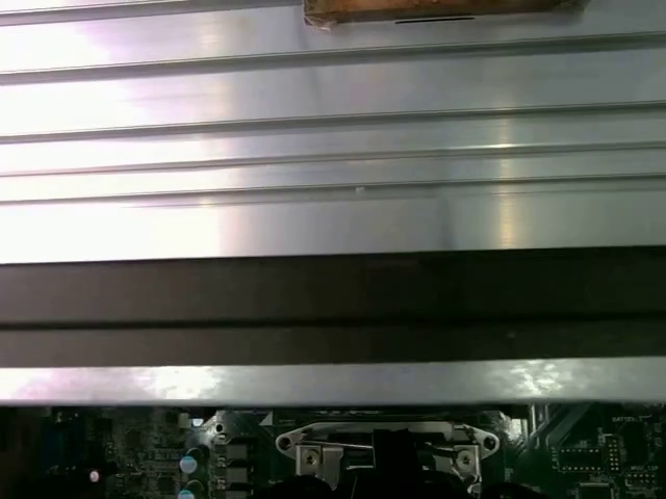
The point at (485, 78) appears at a camera distance of twenty-one centimetres.
In camera coordinates, the point at (147, 244) has a depth of twenty-three centimetres.
From where the picture was taken, the point at (146, 121) is about twenty-two centimetres away.
Taking depth into account, the point at (71, 187) and the point at (233, 162) are ten centimetres apart.
Relative to the camera, the point at (71, 187) sits at a depth of twenty-three centimetres.
Relative to the camera, the point at (233, 162) sits at a depth of twenty-two centimetres.
The image puts the point at (292, 174) at a depth of twenty-two centimetres.
